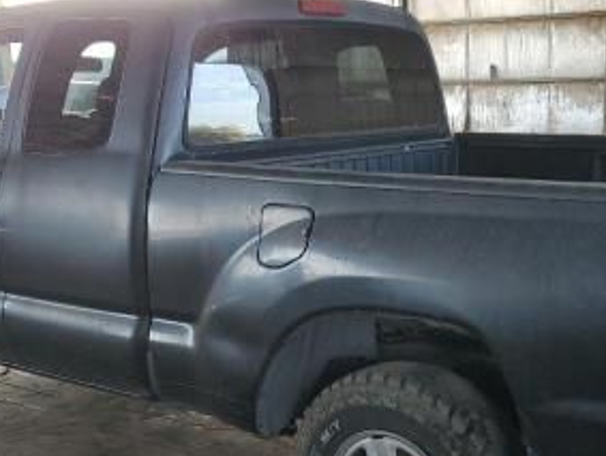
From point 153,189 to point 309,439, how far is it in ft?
3.05

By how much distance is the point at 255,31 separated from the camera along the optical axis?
3508mm

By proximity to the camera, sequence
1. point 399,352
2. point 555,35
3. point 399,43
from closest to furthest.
point 399,352 → point 399,43 → point 555,35

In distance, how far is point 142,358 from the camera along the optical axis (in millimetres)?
3289

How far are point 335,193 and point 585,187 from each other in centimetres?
71

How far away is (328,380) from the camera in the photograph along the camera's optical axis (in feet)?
9.95

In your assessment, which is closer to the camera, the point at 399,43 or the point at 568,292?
the point at 568,292

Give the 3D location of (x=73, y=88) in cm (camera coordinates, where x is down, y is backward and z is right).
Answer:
(-48, -360, -79)

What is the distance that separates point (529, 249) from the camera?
2.37 metres

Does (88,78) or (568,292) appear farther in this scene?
(88,78)

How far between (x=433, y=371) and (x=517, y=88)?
14.0 meters

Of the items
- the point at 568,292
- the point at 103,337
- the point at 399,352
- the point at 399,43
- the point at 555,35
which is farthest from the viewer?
the point at 555,35

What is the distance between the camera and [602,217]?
227cm

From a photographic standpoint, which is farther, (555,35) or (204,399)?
(555,35)

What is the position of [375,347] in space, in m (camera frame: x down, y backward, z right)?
(0.34, -2.83, 0.21)

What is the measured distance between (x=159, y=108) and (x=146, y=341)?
2.45 feet

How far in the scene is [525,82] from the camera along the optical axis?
15951mm

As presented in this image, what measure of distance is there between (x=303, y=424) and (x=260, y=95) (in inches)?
47.2

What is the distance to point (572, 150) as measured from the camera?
4.06 m

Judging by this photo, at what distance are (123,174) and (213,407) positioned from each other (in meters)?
0.80

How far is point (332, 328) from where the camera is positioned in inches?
115

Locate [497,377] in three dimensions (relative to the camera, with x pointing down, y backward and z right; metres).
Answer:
(0.41, -2.72, 0.54)

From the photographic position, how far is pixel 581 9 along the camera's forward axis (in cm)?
1509
